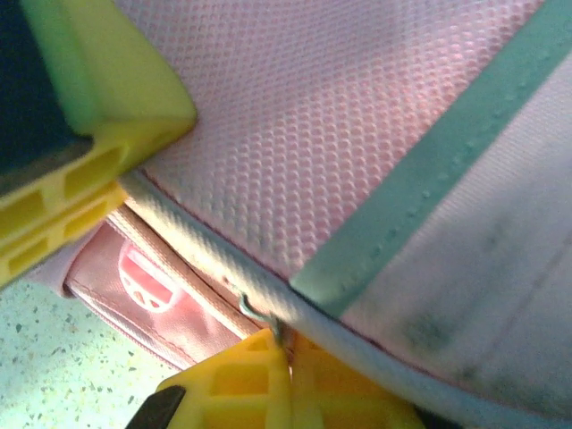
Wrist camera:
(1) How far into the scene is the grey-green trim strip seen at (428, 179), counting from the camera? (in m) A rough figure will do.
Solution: 0.07 metres.
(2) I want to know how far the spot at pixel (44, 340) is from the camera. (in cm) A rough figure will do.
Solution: 18 centimetres.
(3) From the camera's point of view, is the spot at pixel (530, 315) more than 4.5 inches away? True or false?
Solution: False.
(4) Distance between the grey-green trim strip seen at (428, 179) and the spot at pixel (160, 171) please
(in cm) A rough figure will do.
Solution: 5 centimetres.
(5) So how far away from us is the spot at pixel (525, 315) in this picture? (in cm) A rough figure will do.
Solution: 6 centimetres.
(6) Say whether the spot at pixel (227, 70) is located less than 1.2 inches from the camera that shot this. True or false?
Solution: False.
